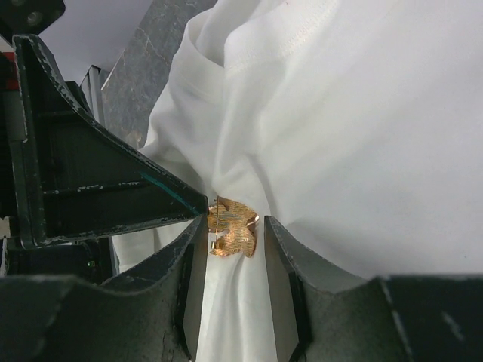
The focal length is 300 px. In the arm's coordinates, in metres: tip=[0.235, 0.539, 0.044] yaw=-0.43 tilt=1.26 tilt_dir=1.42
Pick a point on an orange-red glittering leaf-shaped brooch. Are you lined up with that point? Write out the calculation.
Orange-red glittering leaf-shaped brooch: pixel (232, 219)
Where the gripper would land, going straight down: (270, 228)
Offset right in the picture ≈ -0.018 m
Offset up in the picture ≈ 0.006 m
Picture right, in the arm's axes = (cos(yaw), sin(yaw)) = (cos(-0.43), sin(-0.43)) = (0.909, -0.417)
Picture up, in the arm's axes = (-sin(yaw), cos(yaw)) = (0.417, 0.909)
Move = offset right * picture right + offset up * picture up = -0.018 * (0.909, -0.417) + 0.006 * (0.417, 0.909) = (-0.014, 0.013) m
Target = tip + move = (0.235, 0.539) + (-0.014, 0.013) = (0.221, 0.552) m
Length of the move = sqrt((-0.014)^2 + 0.013^2) = 0.019 m
Lined up (within 0.02 m)? 0.019 < 0.02, so yes
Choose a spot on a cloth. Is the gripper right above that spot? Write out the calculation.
Cloth: pixel (327, 115)
Where the gripper would land, going straight down: (270, 228)
Offset right in the picture ≈ 0.043 m
Offset up in the picture ≈ 0.055 m
Picture right, in the arm's axes = (cos(yaw), sin(yaw)) = (cos(-0.43), sin(-0.43)) = (0.909, -0.417)
Picture up, in the arm's axes = (-sin(yaw), cos(yaw)) = (0.417, 0.909)
Move = offset right * picture right + offset up * picture up = 0.043 * (0.909, -0.417) + 0.055 * (0.417, 0.909) = (0.062, 0.032) m
Target = tip + move = (0.235, 0.539) + (0.062, 0.032) = (0.297, 0.571) m
Length of the move = sqrt(0.062^2 + 0.032^2) = 0.070 m
Lined up (within 0.02 m)? 0.070 >= 0.02, so no
